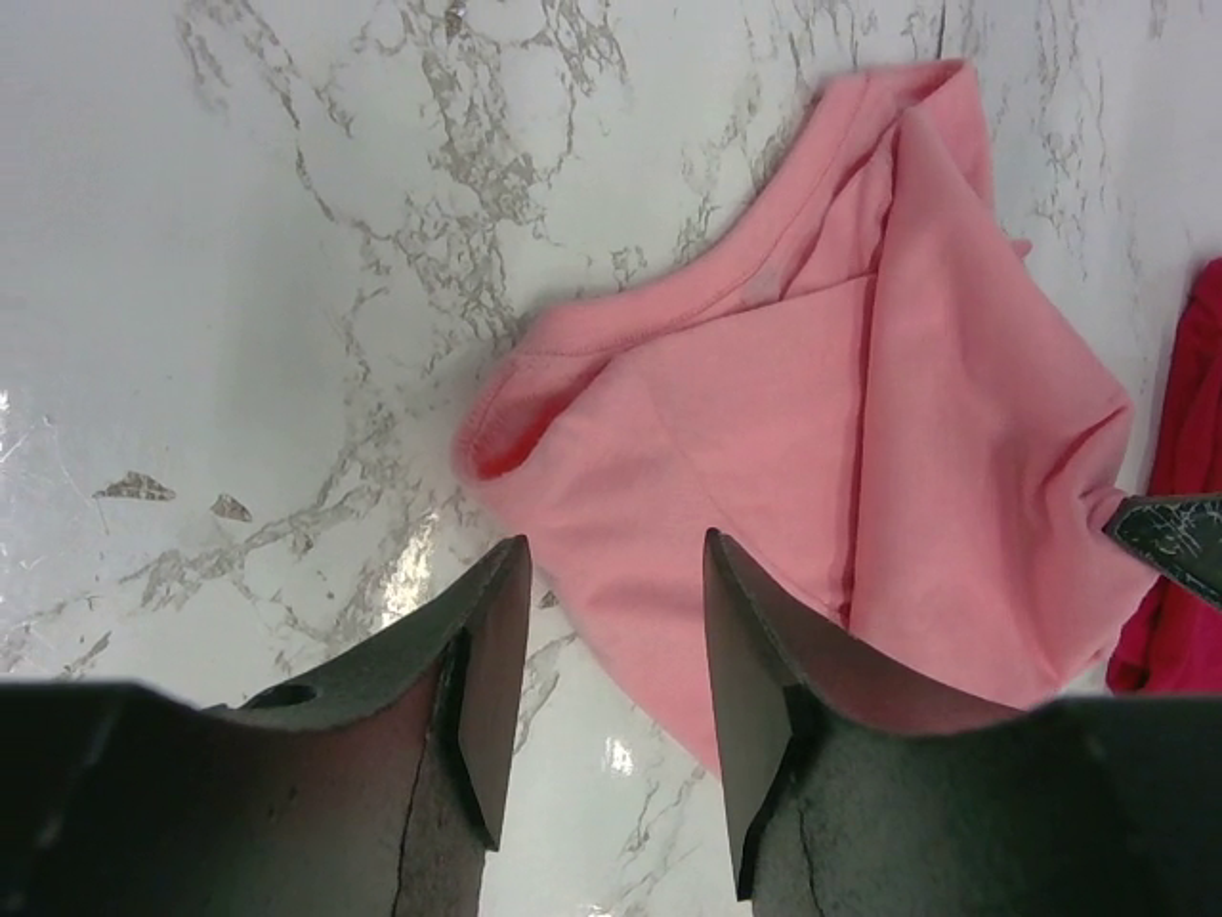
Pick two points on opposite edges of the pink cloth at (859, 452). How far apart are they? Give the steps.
Physical size ≈ 19.3 cm
Edges: (597, 652), (1053, 305)
Size in the image = √((1053 - 597)² + (652 - 305)²) = 573 px
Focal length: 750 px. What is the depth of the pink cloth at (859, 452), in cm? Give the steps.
Depth = focal length × physical size / size in the image = 750 × 19.3 / 573 = 25.3 cm
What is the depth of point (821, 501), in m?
0.27
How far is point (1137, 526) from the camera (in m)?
0.21
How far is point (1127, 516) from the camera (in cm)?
21.6
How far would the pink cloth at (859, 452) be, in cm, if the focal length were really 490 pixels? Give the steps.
Depth = focal length × physical size / size in the image = 490 × 19.3 / 573 = 16.5 cm
